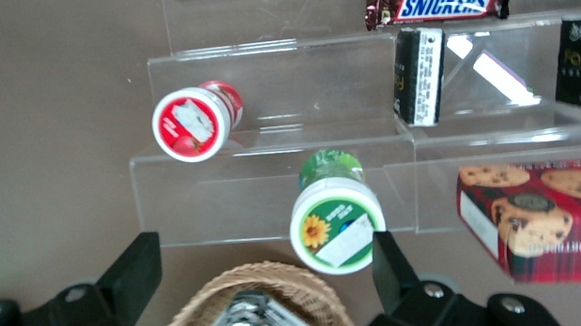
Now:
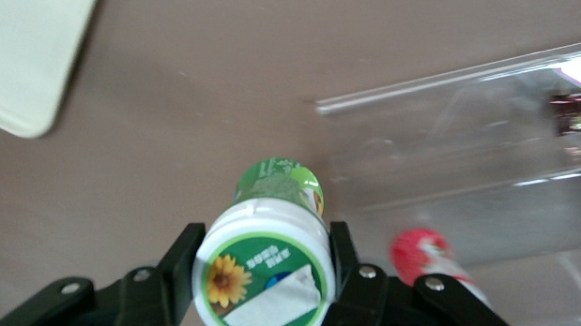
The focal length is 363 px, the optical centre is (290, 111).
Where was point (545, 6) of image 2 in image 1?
out of view
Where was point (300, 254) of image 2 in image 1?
moved
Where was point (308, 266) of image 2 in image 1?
moved
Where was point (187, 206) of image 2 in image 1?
[46, 77]
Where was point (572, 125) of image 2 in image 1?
[381, 19]
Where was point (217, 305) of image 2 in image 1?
moved
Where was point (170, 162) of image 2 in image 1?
[34, 30]
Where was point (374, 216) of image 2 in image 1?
hidden
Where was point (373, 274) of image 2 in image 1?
on the gripper
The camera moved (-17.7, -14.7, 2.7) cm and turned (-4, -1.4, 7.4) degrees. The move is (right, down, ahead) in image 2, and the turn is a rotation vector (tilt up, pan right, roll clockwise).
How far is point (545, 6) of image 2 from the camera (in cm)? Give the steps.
Same point in image 1: out of view, so can't triangulate
Estimated depth: about 34.6 cm
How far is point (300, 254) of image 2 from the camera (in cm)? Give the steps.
Same point in image 1: it moved, so can't triangulate
Estimated depth: about 12.9 cm
